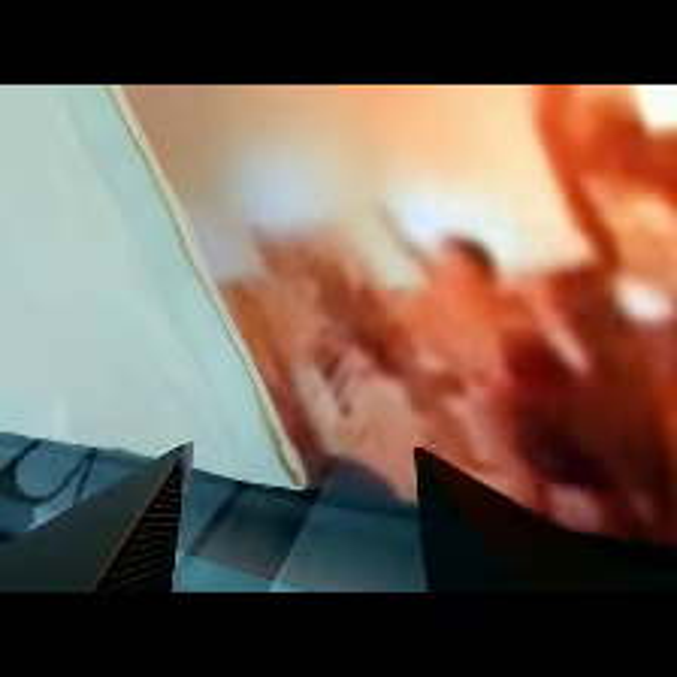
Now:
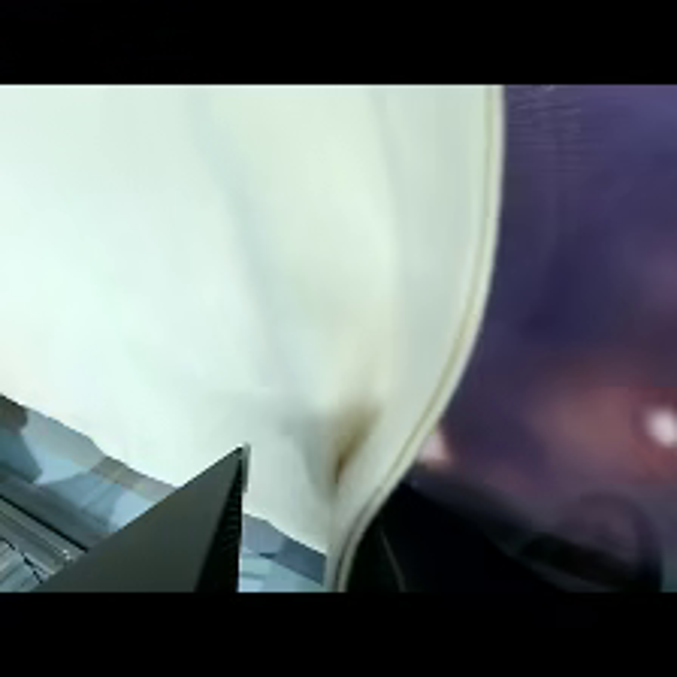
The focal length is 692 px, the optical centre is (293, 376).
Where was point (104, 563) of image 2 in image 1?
on the gripper
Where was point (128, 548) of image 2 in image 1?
on the gripper
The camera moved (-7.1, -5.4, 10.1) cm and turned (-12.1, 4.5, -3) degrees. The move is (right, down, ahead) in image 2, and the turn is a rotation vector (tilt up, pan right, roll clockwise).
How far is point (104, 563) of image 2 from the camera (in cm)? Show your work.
Match in image 1: it moves with the camera, so can't triangulate
Depth by eye ≈ 14.4 cm
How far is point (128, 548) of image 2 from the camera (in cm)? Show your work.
Match in image 1: it moves with the camera, so can't triangulate
Depth by eye ≈ 14.9 cm
